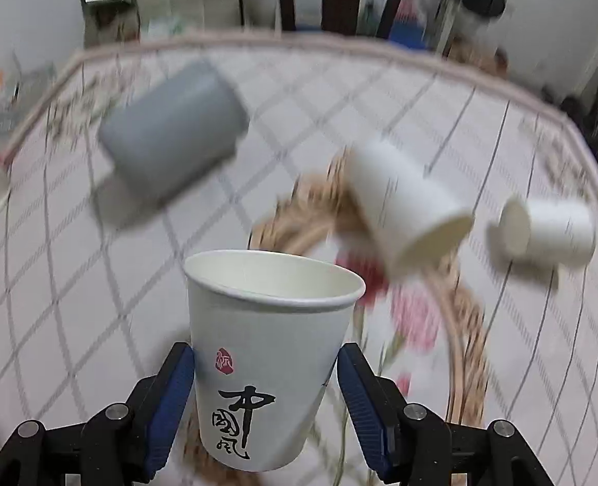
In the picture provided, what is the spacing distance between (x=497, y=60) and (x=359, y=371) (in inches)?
88.99

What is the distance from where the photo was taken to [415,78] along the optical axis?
38.3cm

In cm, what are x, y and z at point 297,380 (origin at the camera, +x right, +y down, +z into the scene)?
(0.0, 4.3, 9.2)

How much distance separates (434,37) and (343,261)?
7.042 feet

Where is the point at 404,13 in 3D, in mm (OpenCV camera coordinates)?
(643, -1331, 1407)

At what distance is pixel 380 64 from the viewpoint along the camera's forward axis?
389mm

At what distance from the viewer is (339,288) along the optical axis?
0.125 metres

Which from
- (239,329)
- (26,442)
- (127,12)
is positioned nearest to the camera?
(26,442)

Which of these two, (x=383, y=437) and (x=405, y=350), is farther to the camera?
(x=405, y=350)

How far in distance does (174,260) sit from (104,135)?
0.369 feet

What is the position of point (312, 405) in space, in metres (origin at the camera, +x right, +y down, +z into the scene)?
(0.006, 0.057, 0.102)

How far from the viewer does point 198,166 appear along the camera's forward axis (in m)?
0.252

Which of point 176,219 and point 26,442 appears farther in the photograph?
point 176,219

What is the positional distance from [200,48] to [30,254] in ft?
1.163

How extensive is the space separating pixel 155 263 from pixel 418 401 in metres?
0.224

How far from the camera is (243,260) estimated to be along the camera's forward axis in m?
0.137

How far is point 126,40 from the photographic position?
0.701m

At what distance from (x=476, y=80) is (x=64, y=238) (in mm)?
598

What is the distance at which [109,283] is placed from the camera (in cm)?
21.7

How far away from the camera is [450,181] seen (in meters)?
0.294

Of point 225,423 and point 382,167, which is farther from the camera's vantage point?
point 382,167

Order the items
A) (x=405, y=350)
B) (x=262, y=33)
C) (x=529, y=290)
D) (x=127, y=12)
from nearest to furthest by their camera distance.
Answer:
(x=405, y=350)
(x=529, y=290)
(x=262, y=33)
(x=127, y=12)

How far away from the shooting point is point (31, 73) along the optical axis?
349 millimetres
